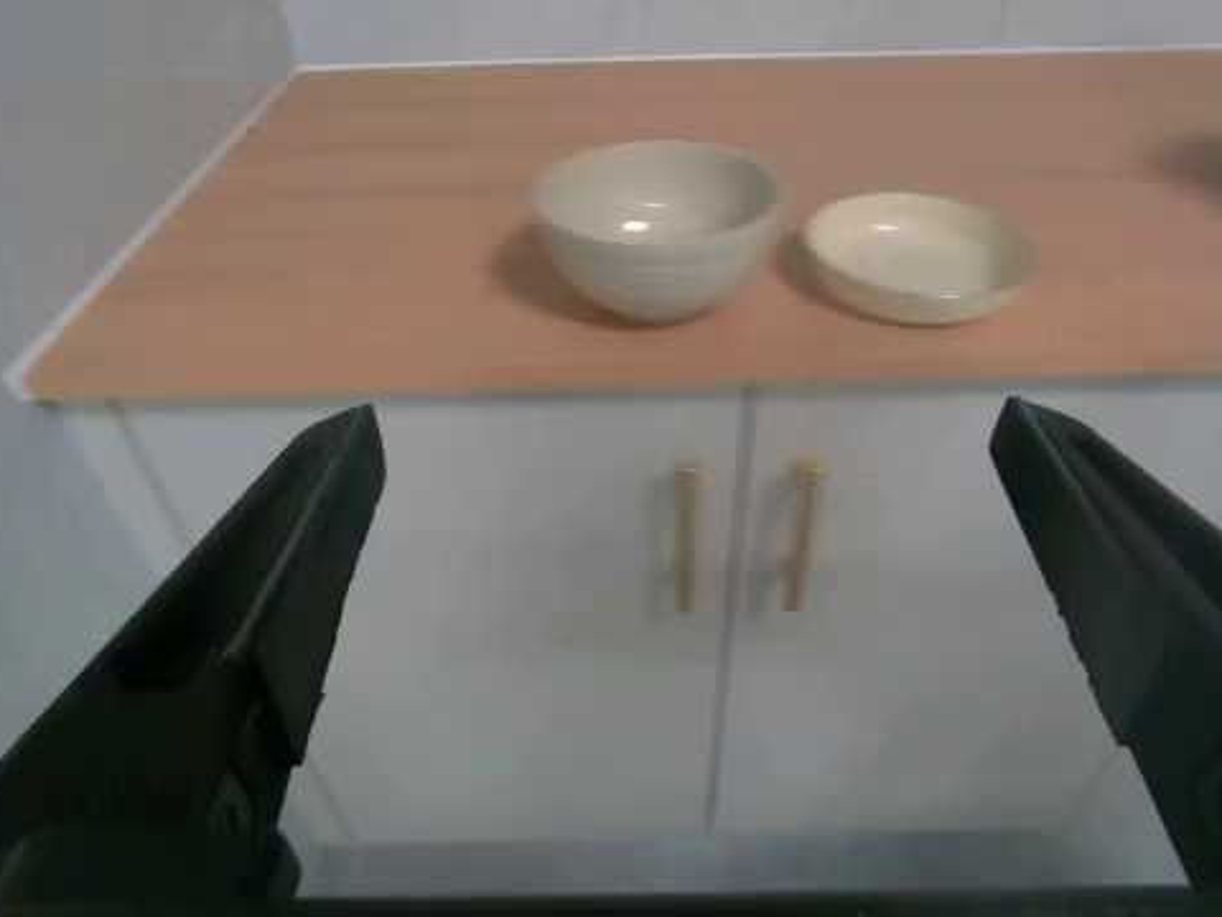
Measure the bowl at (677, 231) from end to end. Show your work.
Physical size ≈ 12.1 cm
Opposite edges: (543, 231), (775, 231)
Size in the image = 775 - 543 = 232 px
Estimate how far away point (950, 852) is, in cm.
98.9
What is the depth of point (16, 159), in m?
0.48
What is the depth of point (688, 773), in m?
0.85
